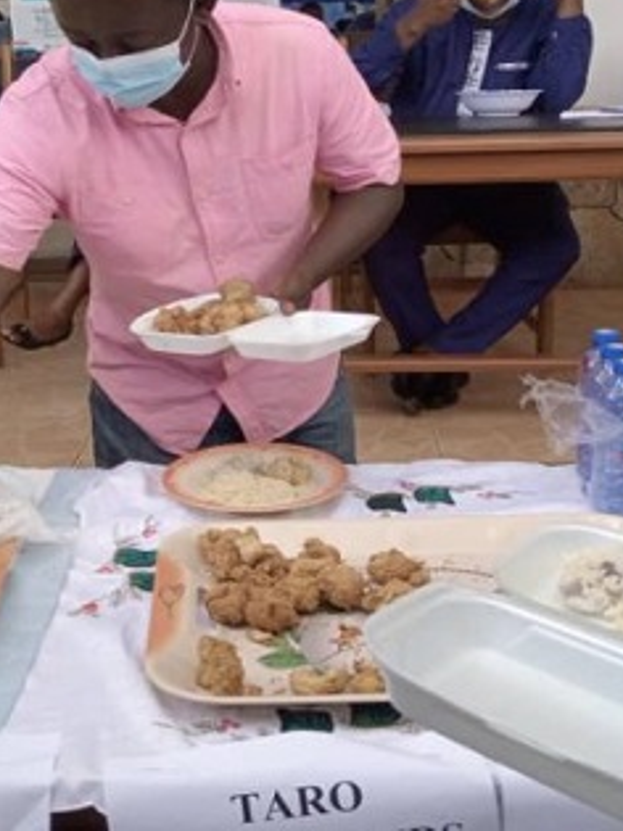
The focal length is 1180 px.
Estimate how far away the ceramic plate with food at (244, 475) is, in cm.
158.0
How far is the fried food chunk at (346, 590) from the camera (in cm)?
126.3
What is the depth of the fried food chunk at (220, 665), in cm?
110.8
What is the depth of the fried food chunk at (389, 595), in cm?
126.4
